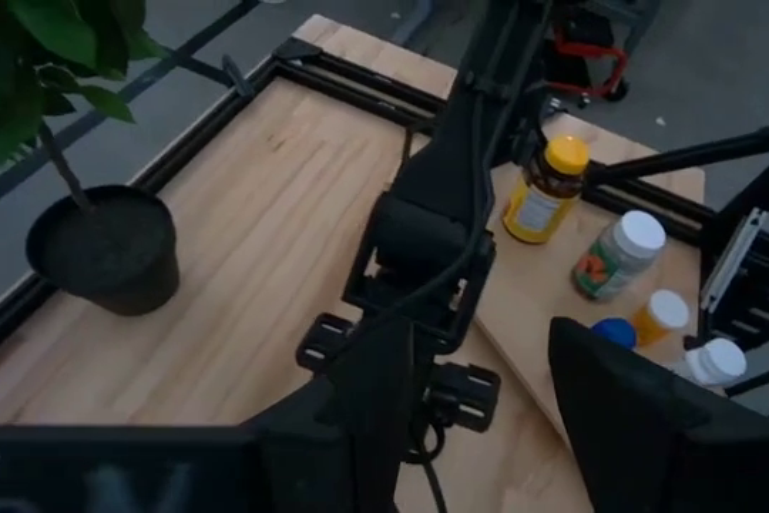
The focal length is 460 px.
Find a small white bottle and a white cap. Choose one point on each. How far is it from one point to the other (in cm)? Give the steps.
Small white bottle: at (711, 365), depth ≈ 45.2 cm
White cap: at (637, 228), depth ≈ 47.9 cm
Difference in the image plane ≈ 15.1 cm
Depth difference = 47.9 − 45.2 = 2.7 cm
Total distance = √(difference in the image plane² + depth difference²) = √(15.1² + 2.7²) = 15.3 cm
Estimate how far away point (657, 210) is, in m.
0.719
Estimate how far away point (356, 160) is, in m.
0.673
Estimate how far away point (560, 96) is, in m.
2.239
